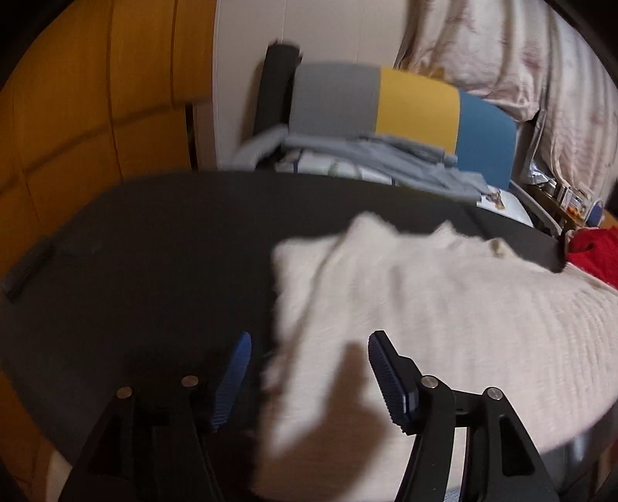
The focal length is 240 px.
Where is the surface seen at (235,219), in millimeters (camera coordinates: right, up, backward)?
(-100, 70, -318)

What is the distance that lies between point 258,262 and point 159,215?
0.712 feet

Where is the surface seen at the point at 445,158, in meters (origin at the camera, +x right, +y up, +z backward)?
(0.587, 0.475, -0.807)

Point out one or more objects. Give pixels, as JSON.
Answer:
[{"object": "shelf", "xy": [546, 202]}]

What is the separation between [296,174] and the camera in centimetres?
45.1

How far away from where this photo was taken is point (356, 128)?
2.872ft

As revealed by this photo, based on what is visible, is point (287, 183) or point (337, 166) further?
point (337, 166)

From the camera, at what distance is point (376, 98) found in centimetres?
79.2

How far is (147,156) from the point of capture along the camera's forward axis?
2.388ft

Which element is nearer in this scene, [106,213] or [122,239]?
[122,239]

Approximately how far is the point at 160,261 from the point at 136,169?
2.539 feet

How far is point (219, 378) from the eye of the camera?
0.078 meters

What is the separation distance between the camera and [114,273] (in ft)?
0.744

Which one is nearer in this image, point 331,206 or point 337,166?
point 331,206

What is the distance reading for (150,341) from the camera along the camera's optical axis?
171mm

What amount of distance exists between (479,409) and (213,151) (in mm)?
1561

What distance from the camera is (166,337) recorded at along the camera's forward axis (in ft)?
0.579

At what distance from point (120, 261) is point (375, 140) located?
36.44 inches
